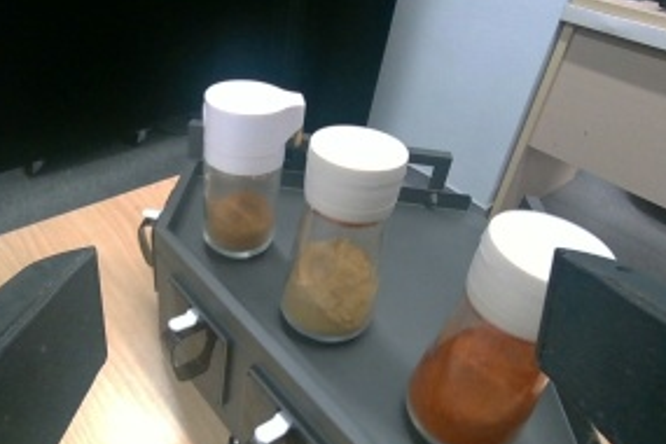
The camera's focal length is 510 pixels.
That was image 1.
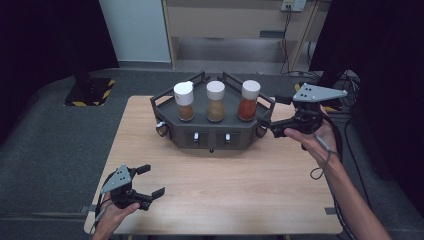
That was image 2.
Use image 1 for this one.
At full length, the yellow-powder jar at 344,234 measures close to 15 cm.
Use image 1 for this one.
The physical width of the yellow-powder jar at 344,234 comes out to 5 cm.
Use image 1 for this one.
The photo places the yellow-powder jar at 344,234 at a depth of 30 cm.
